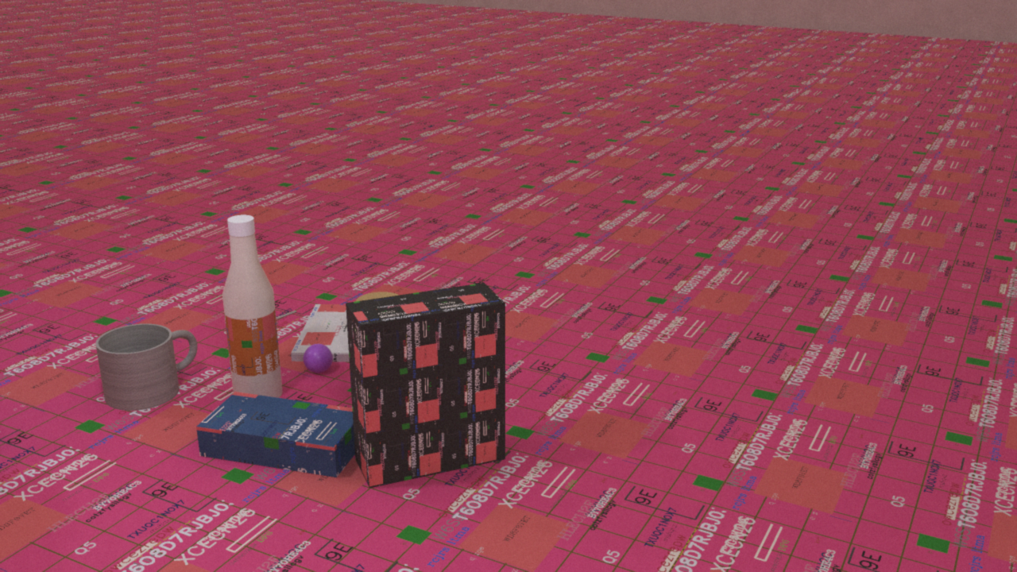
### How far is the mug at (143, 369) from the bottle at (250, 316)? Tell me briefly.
My estimate is 0.5 feet.

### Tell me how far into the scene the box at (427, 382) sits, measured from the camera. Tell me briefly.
I'd estimate 3.5 feet.

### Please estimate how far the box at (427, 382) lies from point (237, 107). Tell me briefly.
Best guess: 6.6 feet.

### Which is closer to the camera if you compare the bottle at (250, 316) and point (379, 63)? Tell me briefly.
The bottle at (250, 316) is closest.

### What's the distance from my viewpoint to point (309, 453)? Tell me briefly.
About 3.6 feet.

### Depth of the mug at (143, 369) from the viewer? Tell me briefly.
I'd say 4.1 feet.

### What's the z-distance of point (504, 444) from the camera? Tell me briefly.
3.7 feet, roughly.

